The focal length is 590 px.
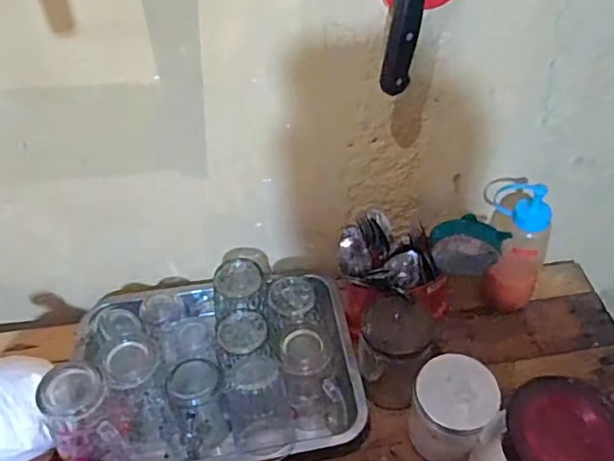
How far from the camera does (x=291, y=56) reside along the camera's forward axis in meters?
0.614

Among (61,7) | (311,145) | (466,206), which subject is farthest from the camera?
(466,206)

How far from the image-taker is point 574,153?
0.751 metres

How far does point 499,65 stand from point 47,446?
635 millimetres

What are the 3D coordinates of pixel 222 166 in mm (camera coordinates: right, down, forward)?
(-101, -76, 699)

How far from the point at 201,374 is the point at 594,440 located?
16.45 inches

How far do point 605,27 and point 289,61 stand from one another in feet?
1.111

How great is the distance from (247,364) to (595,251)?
568 mm

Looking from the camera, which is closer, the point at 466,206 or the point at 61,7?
the point at 61,7

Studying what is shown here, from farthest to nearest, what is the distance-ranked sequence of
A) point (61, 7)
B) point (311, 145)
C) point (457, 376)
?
point (311, 145) → point (457, 376) → point (61, 7)

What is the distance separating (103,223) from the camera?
0.766m

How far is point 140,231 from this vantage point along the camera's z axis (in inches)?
30.59

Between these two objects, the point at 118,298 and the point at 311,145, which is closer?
the point at 311,145

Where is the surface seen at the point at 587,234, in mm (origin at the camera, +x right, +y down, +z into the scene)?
(414, 6, 868)

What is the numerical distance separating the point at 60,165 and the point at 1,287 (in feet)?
0.781

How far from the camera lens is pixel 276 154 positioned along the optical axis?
70.1 centimetres

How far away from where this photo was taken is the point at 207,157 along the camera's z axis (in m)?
0.687

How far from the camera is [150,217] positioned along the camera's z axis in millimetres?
760

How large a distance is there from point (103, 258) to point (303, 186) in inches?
11.89

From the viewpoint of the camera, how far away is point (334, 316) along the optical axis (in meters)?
0.778

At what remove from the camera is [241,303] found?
0.705m

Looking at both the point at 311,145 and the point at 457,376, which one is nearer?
the point at 457,376

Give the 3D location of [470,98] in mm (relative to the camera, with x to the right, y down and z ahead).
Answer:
(187, -151, 672)
